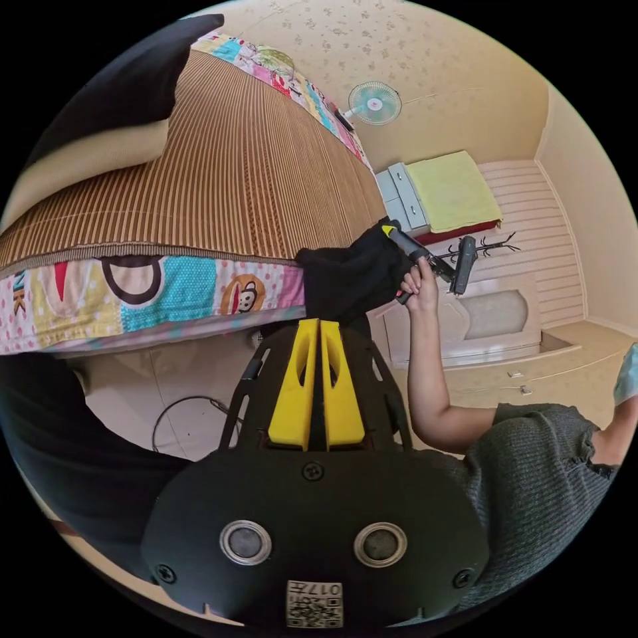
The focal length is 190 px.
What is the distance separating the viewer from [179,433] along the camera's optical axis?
58.9 centimetres

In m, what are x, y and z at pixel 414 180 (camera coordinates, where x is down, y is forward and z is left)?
(-1.708, 1.645, -1.106)

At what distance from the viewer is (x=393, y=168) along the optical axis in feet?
5.460

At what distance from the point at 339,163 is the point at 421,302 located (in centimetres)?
74.5

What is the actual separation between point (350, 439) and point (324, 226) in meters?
0.498

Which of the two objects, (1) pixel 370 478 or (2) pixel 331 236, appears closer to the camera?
(1) pixel 370 478

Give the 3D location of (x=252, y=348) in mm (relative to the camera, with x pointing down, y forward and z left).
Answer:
(117, 926, 348)

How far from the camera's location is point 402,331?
2546 mm

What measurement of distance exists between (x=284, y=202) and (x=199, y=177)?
182 millimetres

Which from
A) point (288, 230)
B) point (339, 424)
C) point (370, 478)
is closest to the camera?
point (370, 478)

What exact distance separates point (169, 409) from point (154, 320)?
2.266ft

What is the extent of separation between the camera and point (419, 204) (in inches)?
63.80

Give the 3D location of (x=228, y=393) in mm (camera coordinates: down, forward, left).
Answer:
(319, 796, 438)

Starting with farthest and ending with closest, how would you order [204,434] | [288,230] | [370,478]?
[204,434] > [288,230] > [370,478]

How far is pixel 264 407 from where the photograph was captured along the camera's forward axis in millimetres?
69

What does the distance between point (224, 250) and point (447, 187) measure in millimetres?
2443

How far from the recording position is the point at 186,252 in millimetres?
179

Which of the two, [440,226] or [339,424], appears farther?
[440,226]

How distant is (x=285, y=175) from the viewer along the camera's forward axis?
355mm

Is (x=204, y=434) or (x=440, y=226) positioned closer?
(x=204, y=434)

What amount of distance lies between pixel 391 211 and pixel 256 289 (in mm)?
2176

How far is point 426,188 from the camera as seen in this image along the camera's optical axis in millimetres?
1595

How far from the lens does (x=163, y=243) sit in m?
0.156
